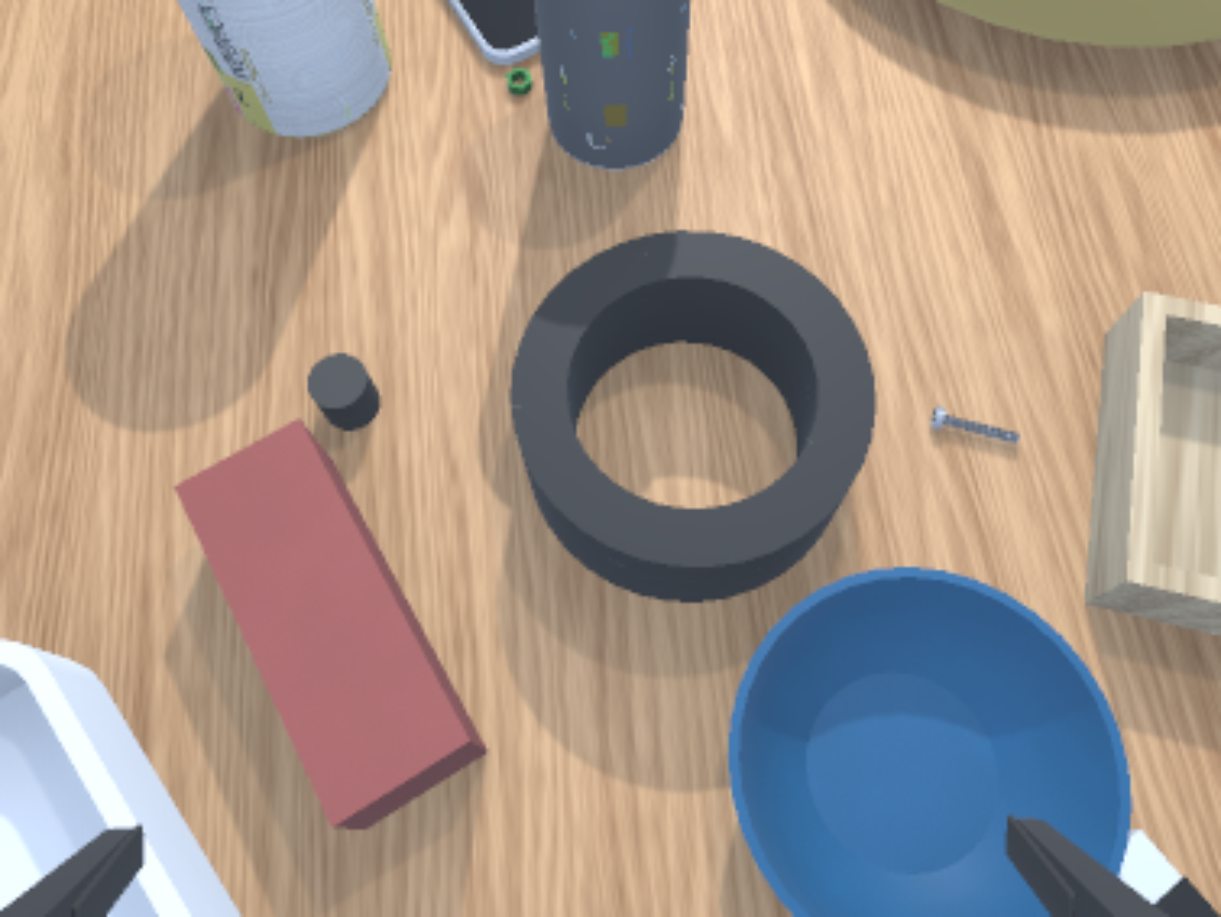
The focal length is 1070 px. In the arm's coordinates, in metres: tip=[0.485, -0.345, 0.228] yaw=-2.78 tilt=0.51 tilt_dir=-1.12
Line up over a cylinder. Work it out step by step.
Cylinder: at (344, 390)
Spot straight below the gripper: (616, 842)
Offset right in the picture ≈ -0.089 m
Offset up in the picture ≈ 0.138 m
Picture right, in the arm's axes = (cos(yaw), sin(yaw)) = (cos(-2.78), sin(-2.78)) = (-0.935, -0.354)
Picture up, in the arm's axes = (-sin(yaw), cos(yaw)) = (0.354, -0.935)
Move = offset right * picture right + offset up * picture up = -0.089 * (-0.935, -0.354) + 0.138 * (0.354, -0.935) = (0.132, -0.098) m
Goal = tip + move = (0.485, -0.345) + (0.132, -0.098) = (0.617, -0.443) m
Distance to move = sqrt(0.132^2 + (-0.098)^2) = 0.164 m
Already lined up (within 0.02 m)? 0.164 >= 0.02, so no
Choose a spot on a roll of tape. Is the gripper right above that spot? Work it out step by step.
Roll of tape: at (723, 315)
Spot straight below the gripper: (616, 842)
Offset right in the picture ≈ 0.038 m
Offset up in the picture ≈ 0.161 m
Picture right, in the arm's axes = (cos(yaw), sin(yaw)) = (cos(-2.78), sin(-2.78)) = (-0.935, -0.354)
Picture up, in the arm's axes = (-sin(yaw), cos(yaw)) = (0.354, -0.935)
Move = offset right * picture right + offset up * picture up = 0.038 * (-0.935, -0.354) + 0.161 * (0.354, -0.935) = (0.021, -0.164) m
Goal = tip + move = (0.485, -0.345) + (0.021, -0.164) = (0.506, -0.509) m
Distance to move = sqrt(0.021^2 + (-0.164)^2) = 0.165 m
Lined up (within 0.02 m)? 0.165 >= 0.02, so no
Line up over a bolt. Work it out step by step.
Bolt: at (969, 426)
Spot straight below the gripper: (616, 842)
Offset right in the picture ≈ 0.121 m
Offset up in the picture ≈ 0.127 m
Picture right, in the arm's axes = (cos(yaw), sin(yaw)) = (cos(-2.78), sin(-2.78)) = (-0.935, -0.354)
Picture up, in the arm's axes = (-sin(yaw), cos(yaw)) = (0.354, -0.935)
Move = offset right * picture right + offset up * picture up = 0.121 * (-0.935, -0.354) + 0.127 * (0.354, -0.935) = (-0.068, -0.162) m
Goal = tip + move = (0.485, -0.345) + (-0.068, -0.162) = (0.417, -0.507) m
Distance to move = sqrt((-0.068)^2 + (-0.162)^2) = 0.176 m
Already lined up (within 0.02 m)? 0.176 >= 0.02, so no
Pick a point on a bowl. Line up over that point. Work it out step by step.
Bowl: at (921, 772)
Spot straight below the gripper: (616, 842)
Offset right in the picture ≈ 0.091 m
Offset up in the picture ≈ 0.018 m
Picture right, in the arm's axes = (cos(yaw), sin(yaw)) = (cos(-2.78), sin(-2.78)) = (-0.935, -0.354)
Picture up, in the arm's axes = (-sin(yaw), cos(yaw)) = (0.354, -0.935)
Move = offset right * picture right + offset up * picture up = 0.091 * (-0.935, -0.354) + 0.018 * (0.354, -0.935) = (-0.079, -0.049) m
Goal = tip + move = (0.485, -0.345) + (-0.079, -0.049) = (0.406, -0.394) m
Distance to move = sqrt((-0.079)^2 + (-0.049)^2) = 0.093 m
Already lined up (within 0.02 m)? 0.093 >= 0.02, so no
